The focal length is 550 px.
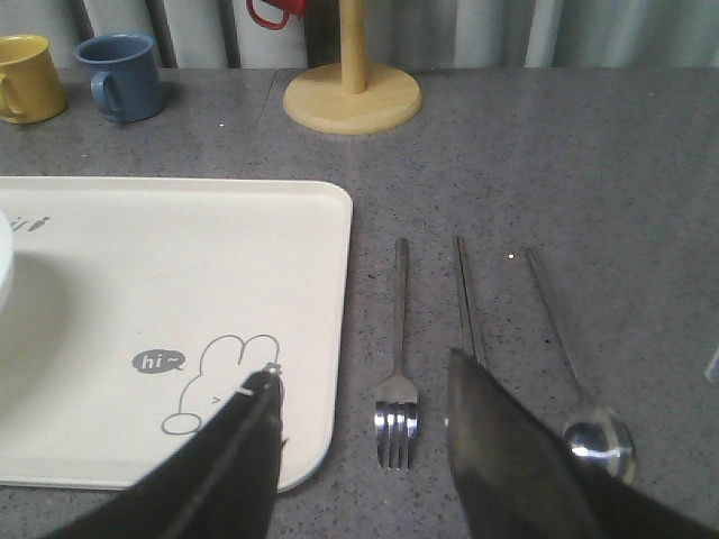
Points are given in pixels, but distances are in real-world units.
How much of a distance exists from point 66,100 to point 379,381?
49.1 centimetres

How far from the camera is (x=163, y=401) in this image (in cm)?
32.1

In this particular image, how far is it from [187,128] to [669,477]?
0.497m

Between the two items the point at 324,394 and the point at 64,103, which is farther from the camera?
the point at 64,103

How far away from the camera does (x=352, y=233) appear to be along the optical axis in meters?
0.434

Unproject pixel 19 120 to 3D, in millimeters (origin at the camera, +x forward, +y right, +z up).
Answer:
(570, -344, 139)

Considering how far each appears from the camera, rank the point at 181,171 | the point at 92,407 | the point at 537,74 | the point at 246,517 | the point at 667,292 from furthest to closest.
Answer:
1. the point at 537,74
2. the point at 181,171
3. the point at 667,292
4. the point at 92,407
5. the point at 246,517

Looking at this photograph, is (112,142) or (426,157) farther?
(112,142)

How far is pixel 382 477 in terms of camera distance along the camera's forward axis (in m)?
0.286

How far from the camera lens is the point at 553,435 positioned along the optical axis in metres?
0.086

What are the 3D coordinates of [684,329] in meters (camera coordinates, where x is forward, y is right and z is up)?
(0.355, 0.209, -0.047)

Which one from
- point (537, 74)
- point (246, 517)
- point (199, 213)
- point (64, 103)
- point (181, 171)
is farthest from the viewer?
point (537, 74)

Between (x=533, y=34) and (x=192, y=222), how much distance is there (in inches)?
17.86

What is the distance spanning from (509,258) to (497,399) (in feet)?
1.071

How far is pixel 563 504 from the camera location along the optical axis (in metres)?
0.066

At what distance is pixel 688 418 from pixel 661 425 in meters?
0.017

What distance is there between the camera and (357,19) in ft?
1.807

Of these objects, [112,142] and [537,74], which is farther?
[537,74]

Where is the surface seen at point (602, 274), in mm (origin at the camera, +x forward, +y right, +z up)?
(393, 174, -13)

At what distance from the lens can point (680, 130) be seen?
0.540 m

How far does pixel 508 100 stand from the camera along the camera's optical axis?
594 millimetres

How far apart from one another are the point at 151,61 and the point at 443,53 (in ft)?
1.099

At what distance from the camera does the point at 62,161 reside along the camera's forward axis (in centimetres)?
52.2
